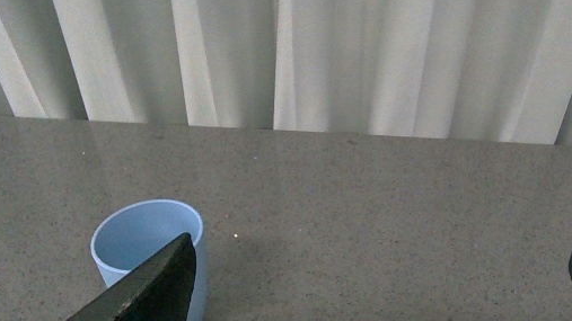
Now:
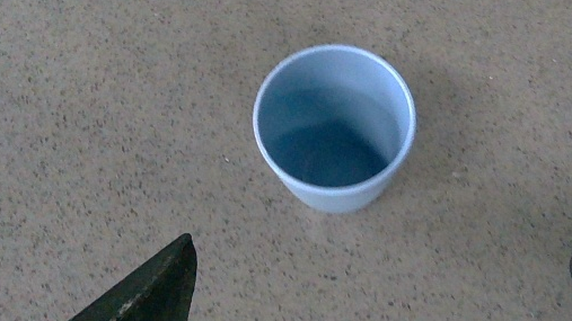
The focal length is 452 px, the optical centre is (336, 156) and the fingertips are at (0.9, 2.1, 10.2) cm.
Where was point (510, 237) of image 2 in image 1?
out of view
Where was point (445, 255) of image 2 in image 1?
out of view
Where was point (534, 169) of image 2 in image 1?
[322, 281]
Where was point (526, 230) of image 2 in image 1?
[325, 320]
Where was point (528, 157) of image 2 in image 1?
[316, 275]
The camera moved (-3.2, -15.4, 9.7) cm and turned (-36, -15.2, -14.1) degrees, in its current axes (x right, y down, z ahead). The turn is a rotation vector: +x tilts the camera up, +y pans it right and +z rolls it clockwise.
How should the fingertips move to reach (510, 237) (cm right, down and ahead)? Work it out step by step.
Match in image 1: out of view, so can't triangulate
Depth by eye ≈ 29.8 cm
Right of the camera = (x - centre x) × depth / focal length = (510 - 336) × 29.8 / 452 = 11.5 cm
Down from the camera = (y - centre y) × depth / focal length = (237 - 156) × 29.8 / 452 = 5.3 cm
Offset = (right, down, depth) - fingertips = (11.5, 5.3, 29.8) - (0.9, 2.1, 10.2) = (10.6, 3.2, 19.6) cm
Between the fingers? no
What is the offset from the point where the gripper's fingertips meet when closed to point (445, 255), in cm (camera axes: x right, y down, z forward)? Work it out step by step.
Match in image 1: out of view, so can't triangulate
Depth by eye ≈ 29.4 cm
Right of the camera = (x - centre x) × depth / focal length = (445 - 336) × 29.4 / 452 = 7.1 cm
Down from the camera = (y - centre y) × depth / focal length = (255 - 156) × 29.4 / 452 = 6.4 cm
Offset = (right, down, depth) - fingertips = (7.1, 6.4, 29.4) - (0.9, 2.1, 10.2) = (6.2, 4.3, 19.2) cm
Between the fingers? no
